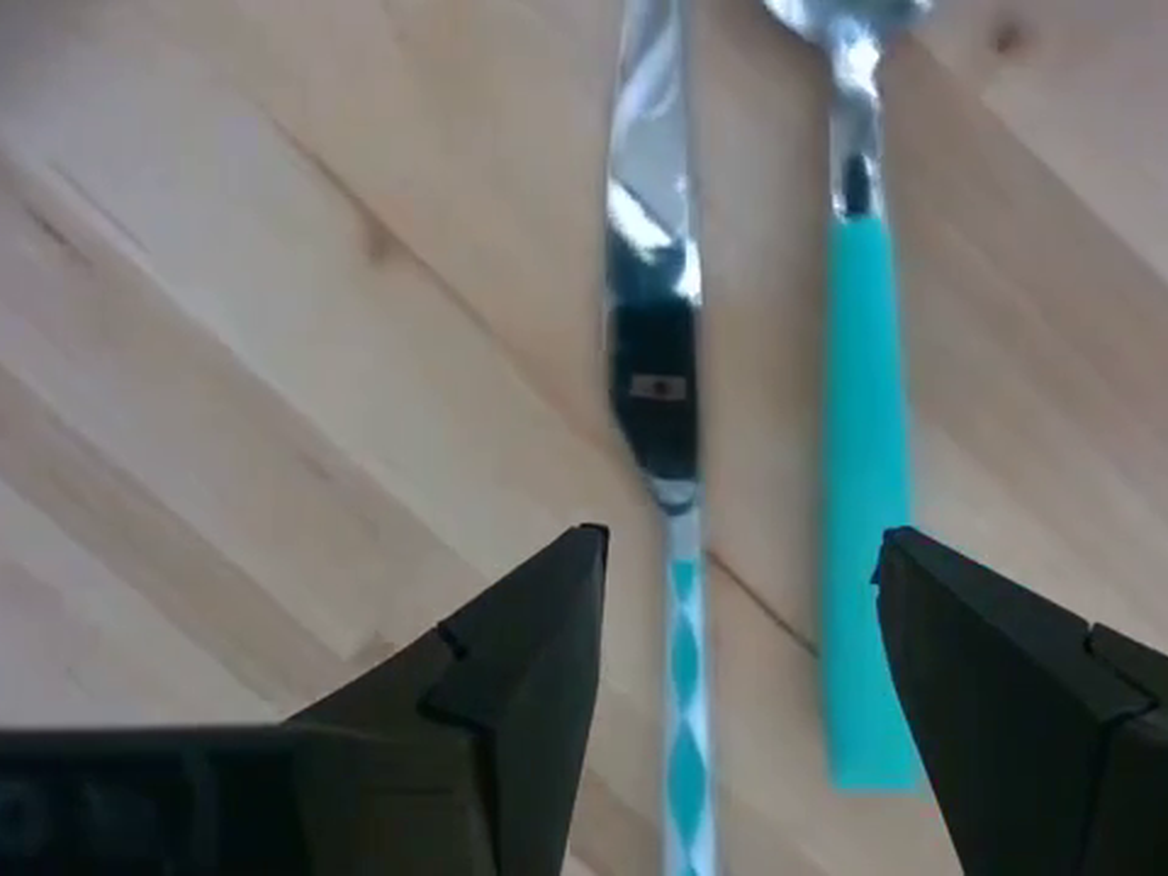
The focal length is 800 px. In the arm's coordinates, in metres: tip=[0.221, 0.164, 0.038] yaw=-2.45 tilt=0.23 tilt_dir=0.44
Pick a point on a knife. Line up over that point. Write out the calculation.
Knife: at (658, 366)
Spot straight below the gripper: (788, 452)
Error right in the image ≈ -0.026 m
Error up in the image ≈ 0.016 m
Image right, in the arm's axes = (cos(yaw), sin(yaw)) = (cos(-2.45), sin(-2.45)) = (-0.770, -0.638)
Image up, in the arm's axes = (-sin(yaw), cos(yaw)) = (0.638, -0.770)
Move = error right × image right + error up × image up = -0.026 × (-0.770, -0.638) + 0.016 × (0.638, -0.770) = (0.030, 0.004) m
Target = tip + move = (0.221, 0.164) + (0.030, 0.004) = (0.251, 0.168) m
Length of the move = √(0.030² + 0.004²) = 0.030 m
Lined up before moving (within 0.02 m)? 0.030 ≥ 0.02, so no
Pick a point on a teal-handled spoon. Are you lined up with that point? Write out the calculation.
Teal-handled spoon: at (869, 490)
Spot straight below the gripper: (788, 452)
Error right in the image ≈ 0.016 m
Error up in the image ≈ -0.004 m
Image right, in the arm's axes = (cos(yaw), sin(yaw)) = (cos(-2.45), sin(-2.45)) = (-0.770, -0.638)
Image up, in the arm's axes = (-sin(yaw), cos(yaw)) = (0.638, -0.770)
Move = error right × image right + error up × image up = 0.016 × (-0.770, -0.638) + (-0.004) × (0.638, -0.770) = (-0.015, -0.007) m
Target = tip + move = (0.221, 0.164) + (-0.015, -0.007) = (0.206, 0.157) m
Length of the move = √((-0.015)² + (-0.007)²) = 0.017 m
Lined up (within 0.02 m)? 0.017 < 0.02, so yes
